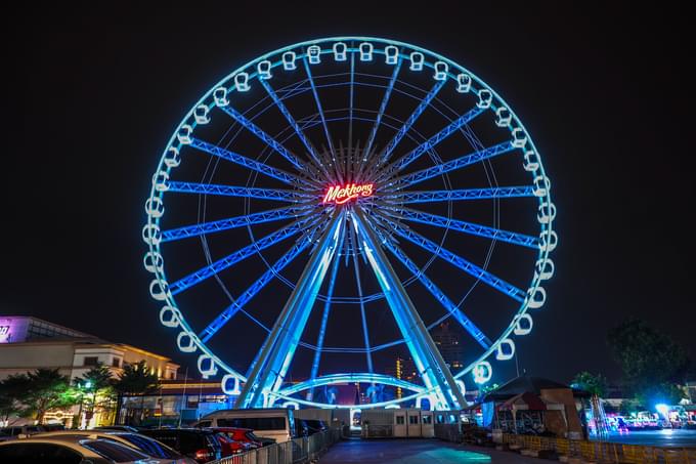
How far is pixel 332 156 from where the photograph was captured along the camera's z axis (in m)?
26.8

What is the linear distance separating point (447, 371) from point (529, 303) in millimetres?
5347

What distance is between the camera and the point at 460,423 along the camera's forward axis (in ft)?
91.9

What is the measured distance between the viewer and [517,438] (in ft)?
70.5

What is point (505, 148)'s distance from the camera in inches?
1097

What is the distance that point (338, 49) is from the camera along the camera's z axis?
29109 millimetres

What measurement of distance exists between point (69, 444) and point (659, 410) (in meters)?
60.2

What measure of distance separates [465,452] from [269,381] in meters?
9.80

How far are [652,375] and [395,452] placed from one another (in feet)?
143

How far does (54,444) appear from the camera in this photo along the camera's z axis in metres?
6.16

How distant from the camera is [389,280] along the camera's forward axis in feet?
86.1

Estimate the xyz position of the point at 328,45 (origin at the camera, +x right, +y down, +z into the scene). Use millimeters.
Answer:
(-1090, -10170, 29172)

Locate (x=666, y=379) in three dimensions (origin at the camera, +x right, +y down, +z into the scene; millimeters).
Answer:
(31774, 14688, 53250)

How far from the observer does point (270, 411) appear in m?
18.8

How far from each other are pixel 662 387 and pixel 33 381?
57981mm

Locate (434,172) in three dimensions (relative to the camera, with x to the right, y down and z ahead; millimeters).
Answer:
(4345, -2982, 26844)

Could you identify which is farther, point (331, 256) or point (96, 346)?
point (96, 346)

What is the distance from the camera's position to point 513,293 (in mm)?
26844

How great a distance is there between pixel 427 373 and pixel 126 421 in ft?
116

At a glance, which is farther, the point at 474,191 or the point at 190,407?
the point at 190,407

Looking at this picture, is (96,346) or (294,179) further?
(96,346)

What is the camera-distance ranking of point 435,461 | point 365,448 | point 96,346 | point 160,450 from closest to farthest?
1. point 160,450
2. point 435,461
3. point 365,448
4. point 96,346

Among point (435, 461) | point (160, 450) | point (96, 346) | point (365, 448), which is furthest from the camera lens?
point (96, 346)
